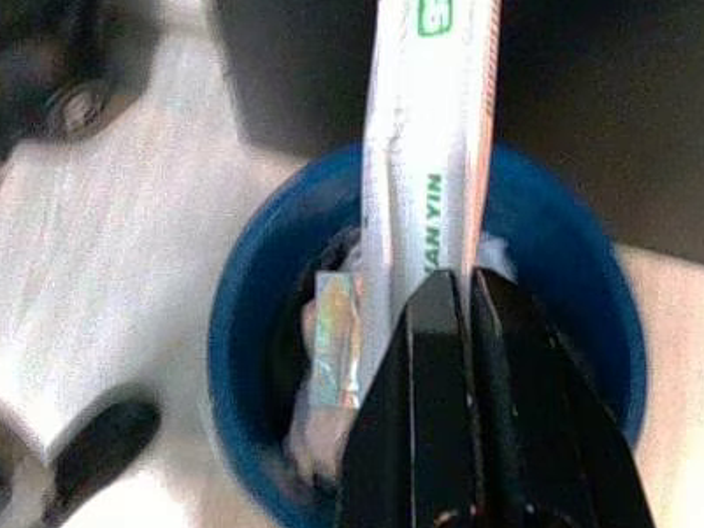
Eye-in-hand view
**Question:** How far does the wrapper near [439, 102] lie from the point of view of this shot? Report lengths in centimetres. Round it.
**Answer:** 12 centimetres

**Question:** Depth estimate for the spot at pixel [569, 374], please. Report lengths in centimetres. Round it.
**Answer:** 9 centimetres

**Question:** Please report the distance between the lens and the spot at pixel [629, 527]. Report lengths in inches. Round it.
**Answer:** 3 inches

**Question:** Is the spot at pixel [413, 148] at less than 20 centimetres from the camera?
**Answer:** yep

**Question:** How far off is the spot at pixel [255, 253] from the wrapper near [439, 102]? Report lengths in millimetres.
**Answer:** 378 millimetres

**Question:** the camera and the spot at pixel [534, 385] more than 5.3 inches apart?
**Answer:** nope

